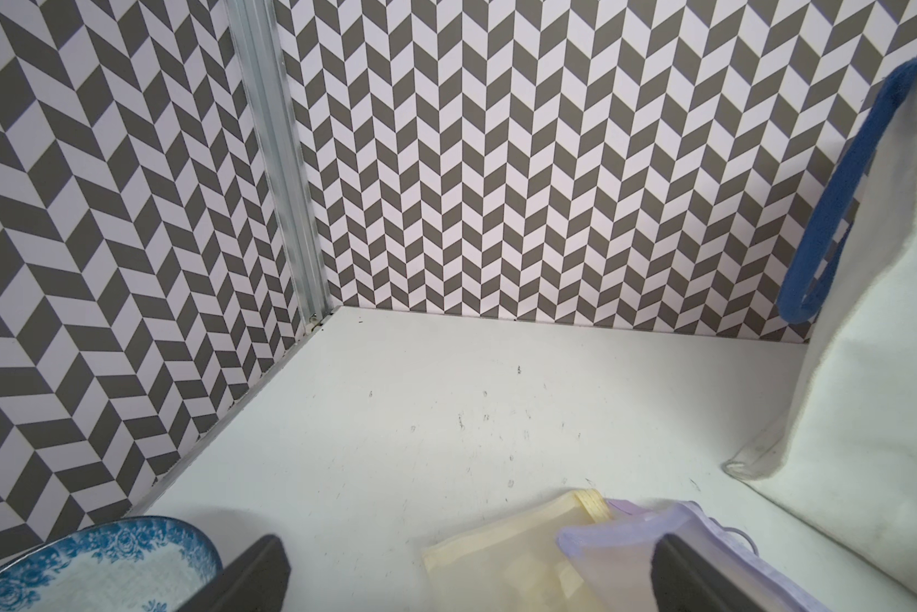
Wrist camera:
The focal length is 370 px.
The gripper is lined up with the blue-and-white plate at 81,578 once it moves 7.2 inches to the left and 3.7 inches down.
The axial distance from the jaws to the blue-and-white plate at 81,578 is 2.0 inches.
